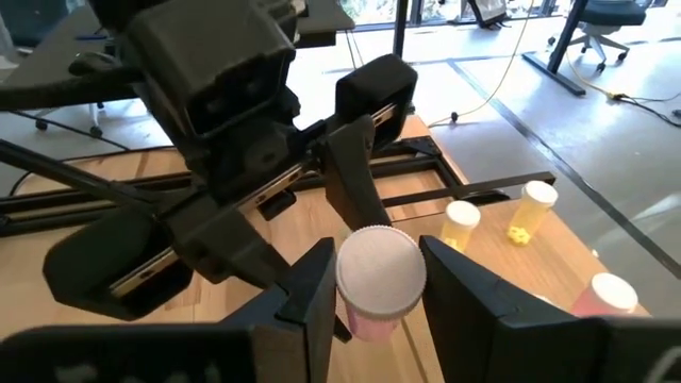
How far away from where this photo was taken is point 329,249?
94 millimetres

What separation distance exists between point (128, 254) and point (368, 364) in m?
0.317

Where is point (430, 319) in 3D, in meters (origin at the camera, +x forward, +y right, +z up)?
(0.091, 0.022, -0.034)

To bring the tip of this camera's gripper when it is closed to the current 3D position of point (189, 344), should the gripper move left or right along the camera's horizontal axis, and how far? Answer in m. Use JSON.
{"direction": "left", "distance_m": 0.027}

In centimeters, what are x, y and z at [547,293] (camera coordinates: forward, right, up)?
(29.1, 17.0, -8.7)

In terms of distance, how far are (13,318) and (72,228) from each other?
145 mm

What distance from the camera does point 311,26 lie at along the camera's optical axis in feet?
2.636

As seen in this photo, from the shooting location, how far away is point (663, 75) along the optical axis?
285.5 centimetres

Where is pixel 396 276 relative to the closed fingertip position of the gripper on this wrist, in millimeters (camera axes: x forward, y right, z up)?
(-15, 3, -5)

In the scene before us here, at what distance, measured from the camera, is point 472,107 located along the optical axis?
2.428m

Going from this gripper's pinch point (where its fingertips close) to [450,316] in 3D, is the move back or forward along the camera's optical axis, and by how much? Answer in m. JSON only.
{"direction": "back", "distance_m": 0.032}

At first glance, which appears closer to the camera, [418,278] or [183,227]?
[418,278]

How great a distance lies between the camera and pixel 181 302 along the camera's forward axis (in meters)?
0.437

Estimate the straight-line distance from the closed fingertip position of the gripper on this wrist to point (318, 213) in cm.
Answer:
45.0

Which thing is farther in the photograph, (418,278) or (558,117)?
(558,117)

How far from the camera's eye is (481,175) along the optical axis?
1.892 metres

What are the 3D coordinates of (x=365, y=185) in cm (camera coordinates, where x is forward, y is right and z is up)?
(17.1, 0.9, 0.3)

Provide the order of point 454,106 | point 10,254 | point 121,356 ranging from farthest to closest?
point 454,106
point 10,254
point 121,356

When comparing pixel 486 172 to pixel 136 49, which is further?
pixel 486 172

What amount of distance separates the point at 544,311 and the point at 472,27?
4189 millimetres

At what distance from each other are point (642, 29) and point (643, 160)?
220.2 cm

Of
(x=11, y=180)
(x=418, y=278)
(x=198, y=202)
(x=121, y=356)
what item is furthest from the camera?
(x=11, y=180)

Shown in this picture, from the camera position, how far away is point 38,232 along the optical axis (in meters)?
0.516

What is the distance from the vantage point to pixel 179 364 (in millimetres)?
36

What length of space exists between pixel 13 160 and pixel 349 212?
0.500 meters

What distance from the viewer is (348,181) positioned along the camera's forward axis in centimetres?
16.8

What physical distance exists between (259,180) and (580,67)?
3.620m
